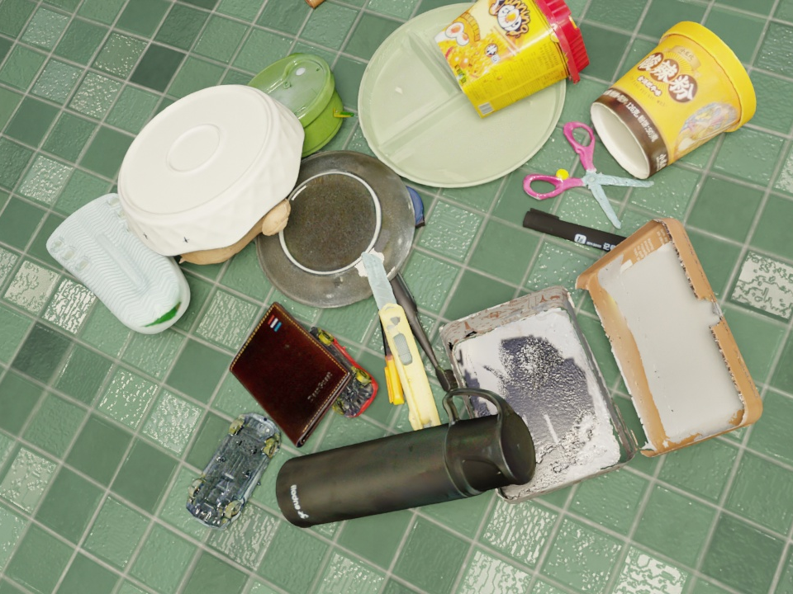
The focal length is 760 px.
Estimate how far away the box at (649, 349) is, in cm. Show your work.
Edge pixels: (458, 384), (713, 290)
Real size ≈ 24.3 cm
Size in pixels = √((713 − 458)² + (384 − 290)²) = 272 px
Depth = focal length × real size ÷ size in pixels = 760 × 24.3 ÷ 272 = 67.9 cm
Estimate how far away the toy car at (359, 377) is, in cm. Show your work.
Edge pixels: (324, 330), (351, 418)
Real size ≈ 9.5 cm
Size in pixels = √((351 − 324)² + (418 − 330)²) = 92 px
Depth = focal length × real size ÷ size in pixels = 760 × 9.5 ÷ 92 = 78.5 cm
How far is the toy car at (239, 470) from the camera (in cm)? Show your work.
Edge pixels: (268, 419), (200, 522)
Real size ≈ 12.6 cm
Size in pixels = √((268 − 200)² + (522 − 419)²) = 123 px
Depth = focal length × real size ÷ size in pixels = 760 × 12.6 ÷ 123 = 77.9 cm
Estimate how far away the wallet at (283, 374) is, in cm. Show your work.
Edge pixels: (248, 335), (327, 412)
Real size ≈ 11.2 cm
Size in pixels = √((327 − 248)² + (412 − 335)²) = 110 px
Depth = focal length × real size ÷ size in pixels = 760 × 11.2 ÷ 110 = 77.4 cm
